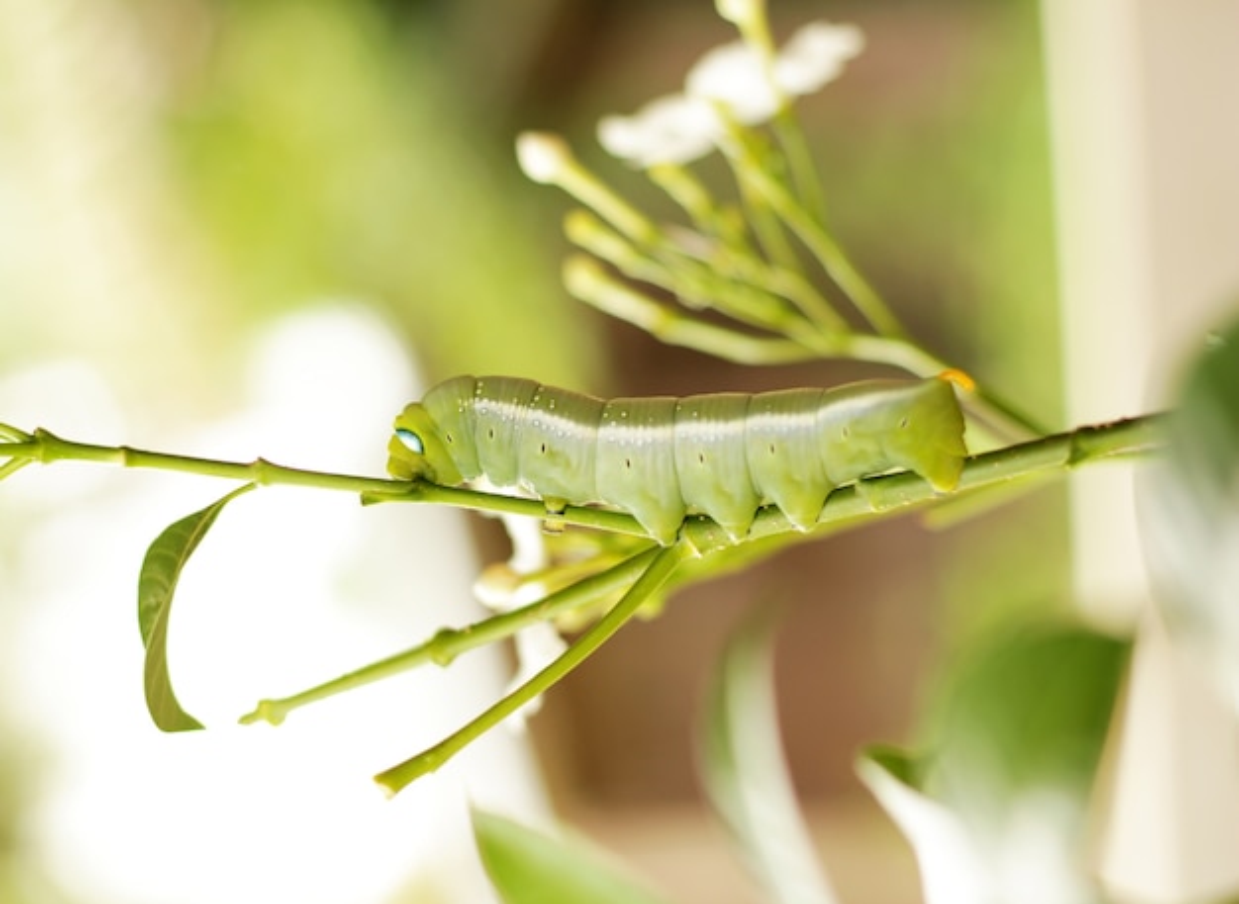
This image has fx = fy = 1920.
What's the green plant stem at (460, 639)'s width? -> 0.3 centimetres
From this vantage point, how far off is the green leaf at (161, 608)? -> 22.0 centimetres
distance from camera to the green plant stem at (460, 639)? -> 21.7 centimetres
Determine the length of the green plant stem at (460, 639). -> 5.0 centimetres
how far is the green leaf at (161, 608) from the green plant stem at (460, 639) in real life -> 3.5 centimetres
